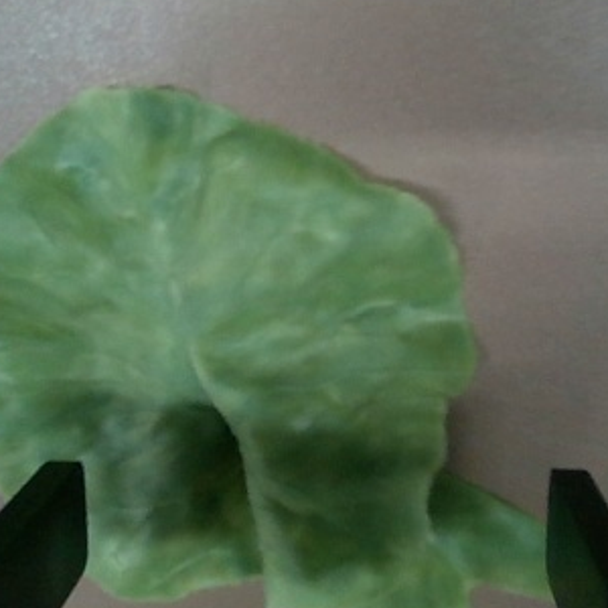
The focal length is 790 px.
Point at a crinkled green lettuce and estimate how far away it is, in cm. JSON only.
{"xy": [173, 300], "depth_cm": 14.9}
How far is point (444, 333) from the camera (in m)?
0.154
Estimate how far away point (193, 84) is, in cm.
14.7
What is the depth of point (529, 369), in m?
0.159
